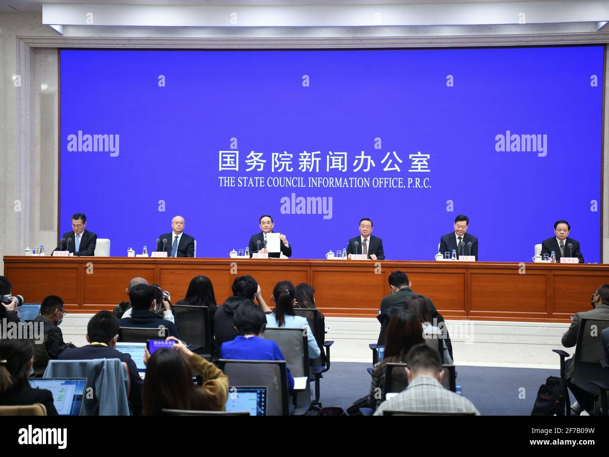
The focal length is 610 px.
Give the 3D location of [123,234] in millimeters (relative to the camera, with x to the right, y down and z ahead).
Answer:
(-2699, 93, 9032)

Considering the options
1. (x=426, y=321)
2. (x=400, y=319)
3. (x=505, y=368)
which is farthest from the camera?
(x=505, y=368)

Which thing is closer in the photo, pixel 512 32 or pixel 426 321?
pixel 426 321

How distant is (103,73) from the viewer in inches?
357

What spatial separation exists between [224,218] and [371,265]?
3094 millimetres

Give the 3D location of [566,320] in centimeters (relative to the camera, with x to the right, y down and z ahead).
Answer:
(276, 97, 639)

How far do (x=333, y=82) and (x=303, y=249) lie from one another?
98.0 inches

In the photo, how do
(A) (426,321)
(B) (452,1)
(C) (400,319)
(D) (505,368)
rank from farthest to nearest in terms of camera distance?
(B) (452,1) > (D) (505,368) > (A) (426,321) > (C) (400,319)

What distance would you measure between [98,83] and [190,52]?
1.46m

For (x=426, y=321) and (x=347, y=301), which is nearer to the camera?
(x=426, y=321)

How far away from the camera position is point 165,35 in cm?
883

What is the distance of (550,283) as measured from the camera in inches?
253

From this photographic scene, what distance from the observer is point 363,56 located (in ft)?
29.0

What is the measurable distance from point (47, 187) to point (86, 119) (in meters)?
1.17

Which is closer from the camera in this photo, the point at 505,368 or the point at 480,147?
the point at 505,368

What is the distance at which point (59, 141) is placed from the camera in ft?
29.8

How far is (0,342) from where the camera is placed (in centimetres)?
247

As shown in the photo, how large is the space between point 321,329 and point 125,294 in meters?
2.98

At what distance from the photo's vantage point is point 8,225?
29.1 ft

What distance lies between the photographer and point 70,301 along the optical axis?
6.81 m

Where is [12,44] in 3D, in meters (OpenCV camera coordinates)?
(-4.23, -2.67, 8.80)

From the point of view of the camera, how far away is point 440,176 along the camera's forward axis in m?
8.74

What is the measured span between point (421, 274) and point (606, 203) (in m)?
3.65
